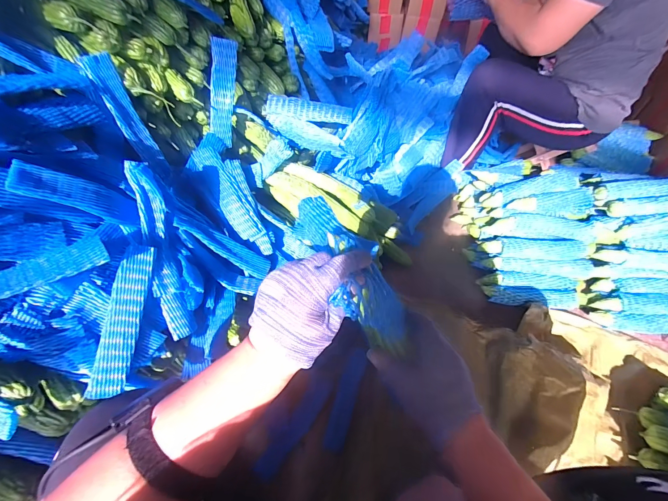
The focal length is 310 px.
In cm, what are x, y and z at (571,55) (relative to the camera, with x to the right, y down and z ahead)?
(66.4, -54.6, 86.6)

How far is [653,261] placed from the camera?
0.86 meters

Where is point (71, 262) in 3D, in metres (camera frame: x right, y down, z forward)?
(-0.379, 0.017, 0.447)

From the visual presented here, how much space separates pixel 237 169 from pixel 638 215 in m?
1.11

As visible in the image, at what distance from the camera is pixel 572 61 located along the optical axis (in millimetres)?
874

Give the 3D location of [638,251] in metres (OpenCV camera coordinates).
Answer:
(0.844, 0.002, 0.859)

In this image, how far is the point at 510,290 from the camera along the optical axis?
0.91 m

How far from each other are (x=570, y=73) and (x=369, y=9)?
3.307 feet

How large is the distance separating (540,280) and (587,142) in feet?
1.54

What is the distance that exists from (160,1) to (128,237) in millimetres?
515

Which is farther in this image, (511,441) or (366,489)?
(511,441)

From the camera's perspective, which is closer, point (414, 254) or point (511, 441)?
point (511, 441)

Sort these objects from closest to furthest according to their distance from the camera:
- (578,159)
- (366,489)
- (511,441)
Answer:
(366,489) → (511,441) → (578,159)

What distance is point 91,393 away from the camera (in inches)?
18.36

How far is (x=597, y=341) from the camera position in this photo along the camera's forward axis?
0.84 metres

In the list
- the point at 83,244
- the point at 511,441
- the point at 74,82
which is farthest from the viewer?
the point at 511,441

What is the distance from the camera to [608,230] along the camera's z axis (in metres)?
0.92

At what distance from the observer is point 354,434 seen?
2.301 feet

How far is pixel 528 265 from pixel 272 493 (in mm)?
879

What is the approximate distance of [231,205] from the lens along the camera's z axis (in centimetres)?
72.7

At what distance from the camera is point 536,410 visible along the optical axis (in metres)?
0.69

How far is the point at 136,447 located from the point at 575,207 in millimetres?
1151
